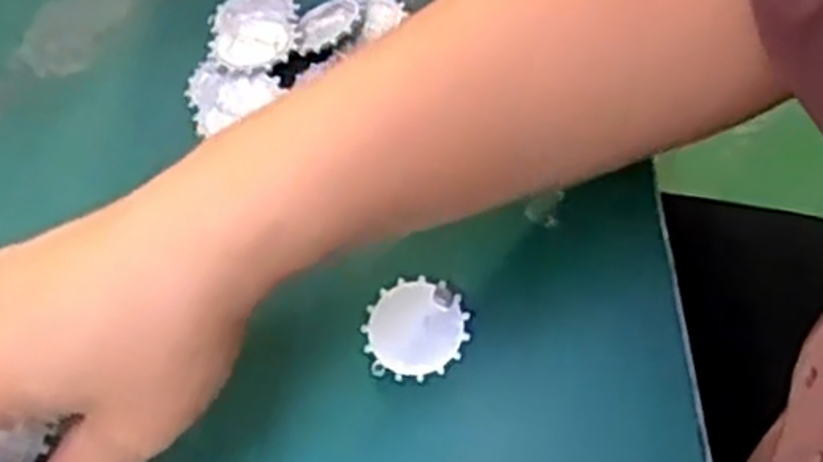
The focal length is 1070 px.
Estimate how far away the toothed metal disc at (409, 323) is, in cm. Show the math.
Endpoints: (362, 330), (468, 330)
True span ≈ 3.5 cm
Span in the image = 468 − 362 = 106 px
Distance from the camera = focal length × true span ÷ span in the image = 1070 × 3.5 ÷ 106 = 35.3 cm
